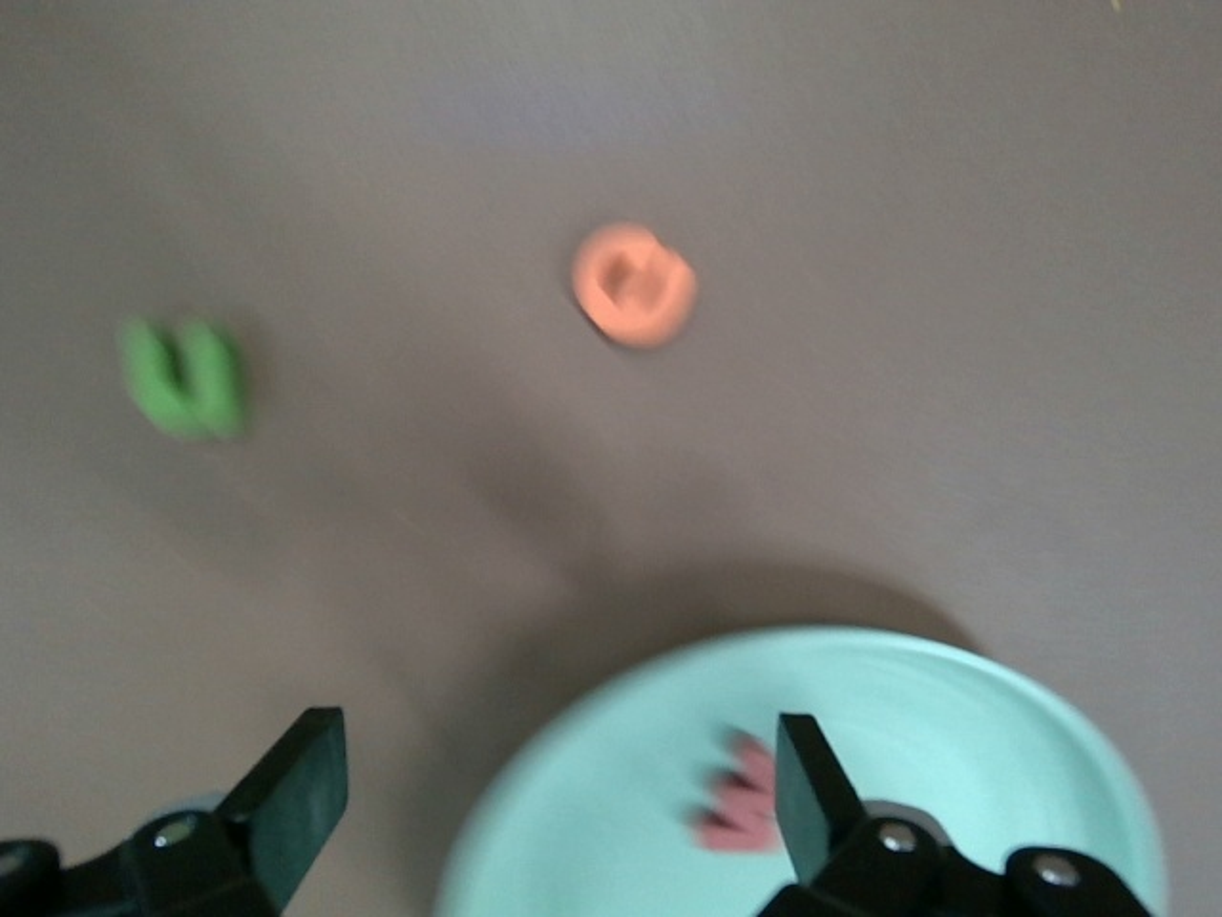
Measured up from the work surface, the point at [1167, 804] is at 0.0 centimetres.
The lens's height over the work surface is 19.1 centimetres.
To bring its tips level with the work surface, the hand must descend 4.5 centimetres.
